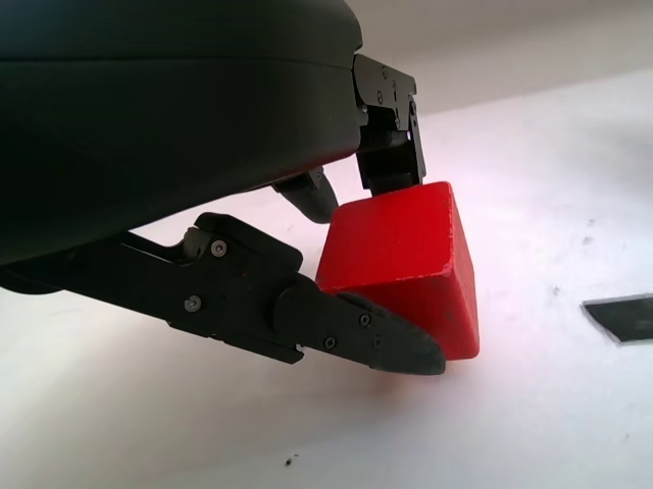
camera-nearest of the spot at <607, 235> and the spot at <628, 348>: the spot at <628, 348>
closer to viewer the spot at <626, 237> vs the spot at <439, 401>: the spot at <439, 401>
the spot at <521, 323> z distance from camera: 17 cm
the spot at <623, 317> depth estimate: 15 cm
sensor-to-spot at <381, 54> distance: 46 cm
